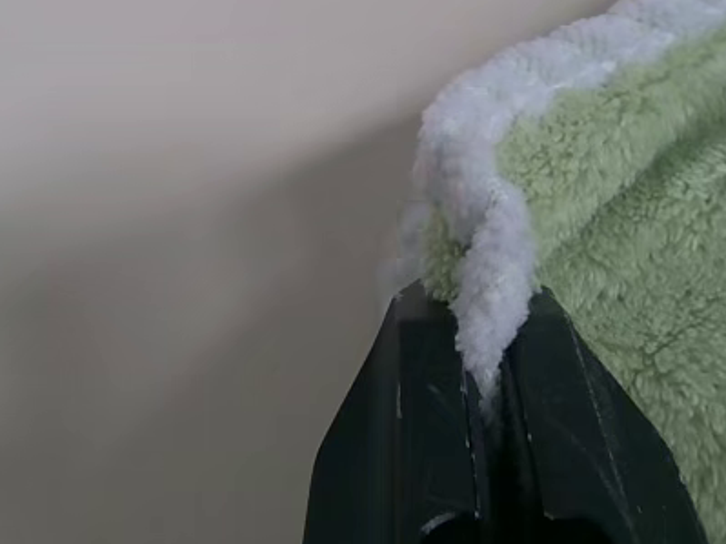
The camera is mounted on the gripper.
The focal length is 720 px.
Query: What is the Euclidean distance between the towel seen at (x=725, y=321) and point (x=463, y=466) in centimeters? Round it. Tell me briefly.
Result: Roughly 5cm.
Query: Guess how far point (x=645, y=148) is from the lens. (Unit: centimeters) Round it. Tell me briefly.
Result: Around 10cm.
Query: Estimate the camera's range to the towel seen at (x=725, y=321). (Unit: centimeters) Round it. Tell me briefly.
Result: Estimated at 9cm.
Query: How far away from the viewer does point (x=539, y=166) sit in centimeters? Round it. Tell me briefly.
Result: 9cm or so.
Query: Looking at this photo, what's the depth of point (x=321, y=120) in centimeters? Round it. Tell me briefly.
Result: Estimated at 14cm.
Query: is point (x=674, y=368) behind point (x=626, y=433) depth-wise
Return a boolean.
Result: true
Query: I want to know how far point (x=548, y=430) is from the camera. (Unit: centimeters) Round it. Tell me briefly.
Result: About 6cm from the camera.
Query: How much distance separates the camera from point (x=463, y=466) in centimeters? Round it. Tell me briefly.
Result: 6cm from the camera.
